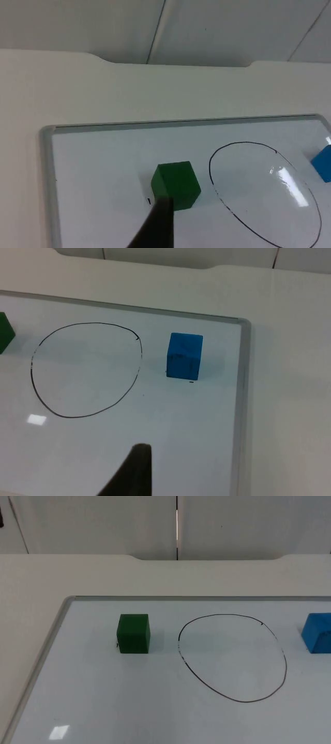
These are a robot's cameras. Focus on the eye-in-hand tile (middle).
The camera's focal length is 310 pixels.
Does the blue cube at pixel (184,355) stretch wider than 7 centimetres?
no
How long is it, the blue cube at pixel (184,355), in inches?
2.7 inches
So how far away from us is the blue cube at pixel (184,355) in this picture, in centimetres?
44.7 centimetres
